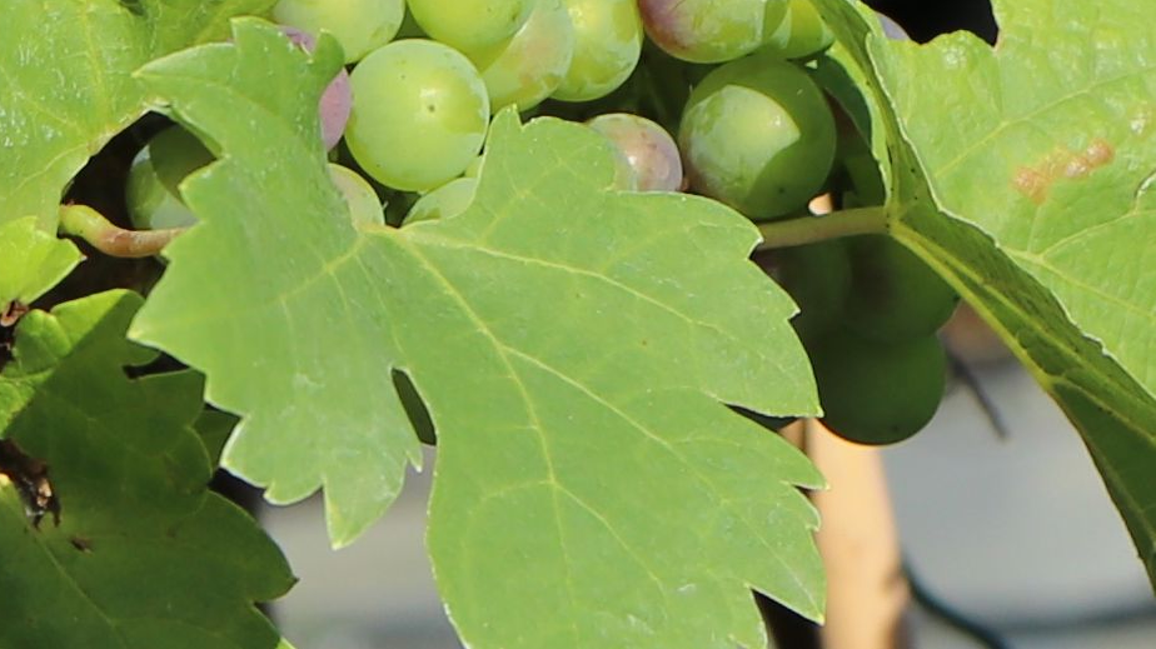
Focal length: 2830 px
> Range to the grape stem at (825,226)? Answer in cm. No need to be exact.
24 cm.
